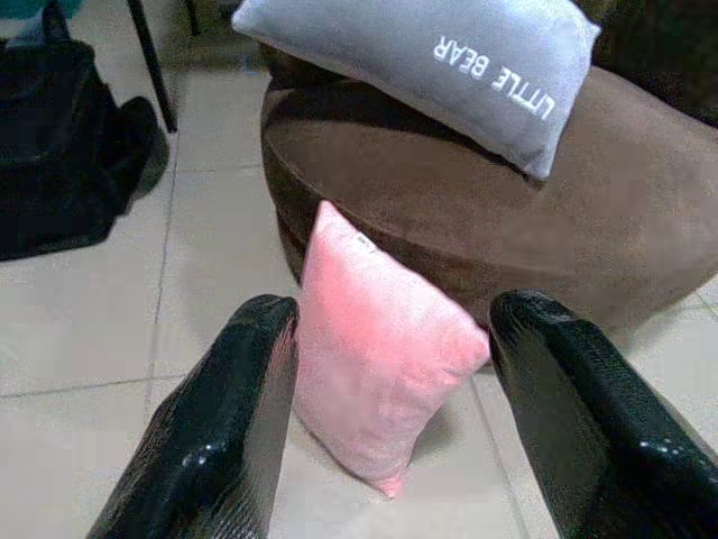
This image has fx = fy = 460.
Operator: What's the distance from my viewpoint to the pink pillow at pixel (377, 347)?
[a] 0.518 m
[b] 0.332 m
[c] 0.212 m
Robot: a
Operator: Which is at a greater distance from the camera, the point at (379, 126) or the point at (157, 338)?
[a] the point at (157, 338)
[b] the point at (379, 126)
Robot: a
Operator: What's the z-distance of the point at (52, 100) from the camera?
[a] 0.875 m
[b] 1.260 m
Robot: a
Operator: Looking at this photo, is the point at (603, 434) farther from the camera than the point at (555, 234)?
[a] No
[b] Yes
Robot: a
Operator: I want to know how far the pink pillow at pixel (377, 347) is from the point at (157, 338).
[a] 0.289 m
[b] 0.503 m
[c] 0.166 m
Robot: b
Operator: depth of the point at (601, 234)
[a] 0.166 m
[b] 0.373 m
[c] 0.560 m
[d] 0.249 m
Robot: c
